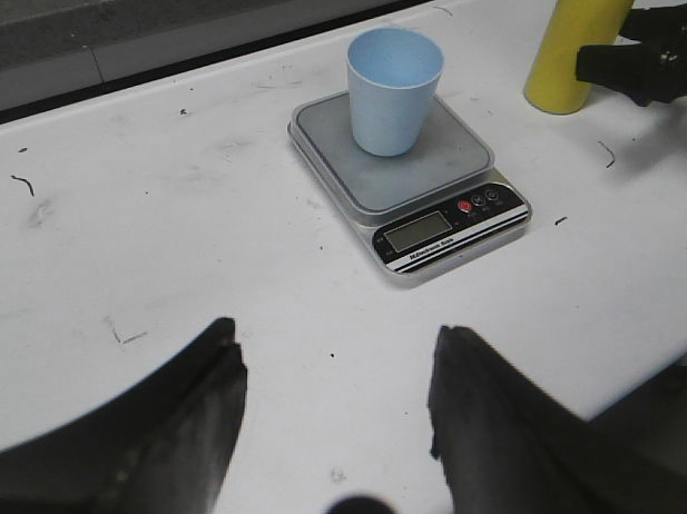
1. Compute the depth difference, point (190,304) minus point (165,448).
Around 34.1 centimetres deeper.
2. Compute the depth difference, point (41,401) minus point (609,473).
Around 30.2 centimetres deeper.
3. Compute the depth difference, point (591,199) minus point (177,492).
Around 41.5 centimetres deeper.
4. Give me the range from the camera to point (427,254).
The camera is 42.9 centimetres from point (427,254).
